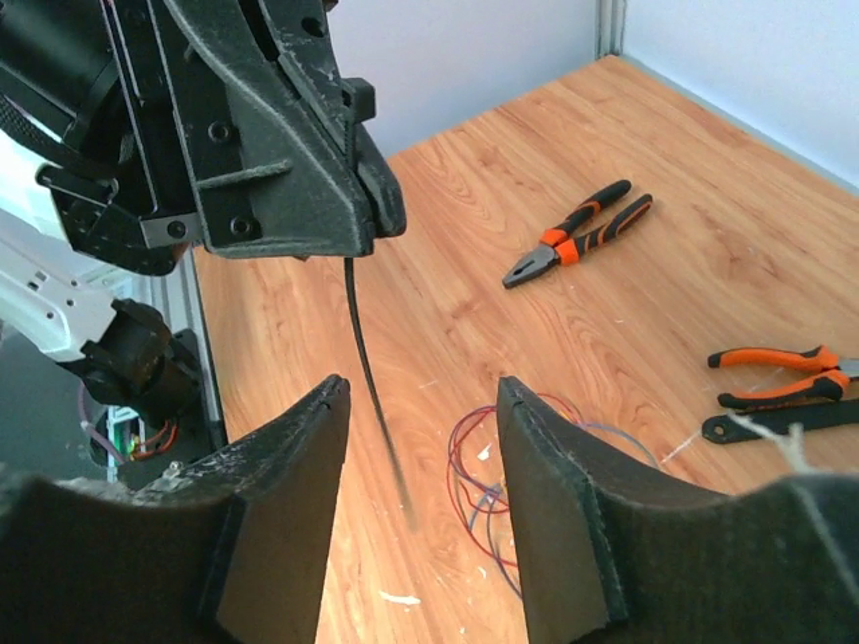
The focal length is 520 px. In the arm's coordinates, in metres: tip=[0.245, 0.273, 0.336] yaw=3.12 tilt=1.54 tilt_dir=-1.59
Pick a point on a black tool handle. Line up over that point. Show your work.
Black tool handle: at (720, 430)
Where the gripper would land: (504, 601)
Gap right in the picture ≈ 0.193 m
Gap up in the picture ≈ 0.120 m
Picture right, in the arm's axes = (cos(yaw), sin(yaw)) = (cos(3.12), sin(3.12)) = (-1.000, 0.022)
Picture up, in the arm's axes = (-sin(yaw), cos(yaw)) = (-0.022, -1.000)
Move = gap right × picture right + gap up × picture up = 0.193 × (-1.000, 0.022) + 0.120 × (-0.022, -1.000) = (-0.196, -0.116) m
Target = tip + move = (0.245, 0.273) + (-0.196, -0.116) = (0.049, 0.157) m
Length of the move = √((-0.196)² + (-0.116)²) = 0.228 m
Lined up to begin with (within 0.02 m)? 0.228 ≥ 0.02, so no
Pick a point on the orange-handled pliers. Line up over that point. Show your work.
Orange-handled pliers: at (834, 372)
Where the gripper would land: (504, 601)
Gap right in the picture ≈ 0.288 m
Gap up in the picture ≈ 0.152 m
Picture right, in the arm's axes = (cos(yaw), sin(yaw)) = (cos(3.12), sin(3.12)) = (-1.000, 0.022)
Picture up, in the arm's axes = (-sin(yaw), cos(yaw)) = (-0.022, -1.000)
Move = gap right × picture right + gap up × picture up = 0.288 × (-1.000, 0.022) + 0.152 × (-0.022, -1.000) = (-0.291, -0.146) m
Target = tip + move = (0.245, 0.273) + (-0.291, -0.146) = (-0.046, 0.127) m
Length of the move = √((-0.291)² + (-0.146)²) = 0.326 m
Lined up to begin with (within 0.02 m)? 0.326 ≥ 0.02, so no
